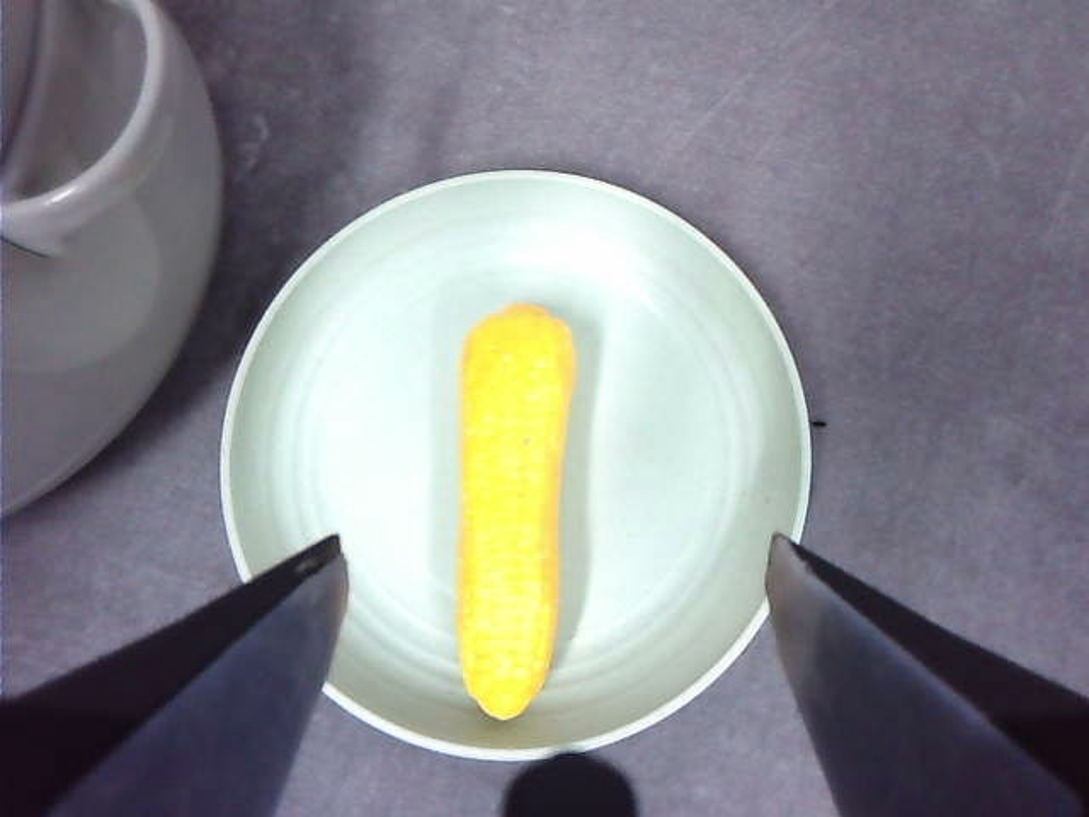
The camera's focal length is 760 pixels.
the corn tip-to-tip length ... 13.5 centimetres
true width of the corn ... 3.1 centimetres
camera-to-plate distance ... 28.3 centimetres
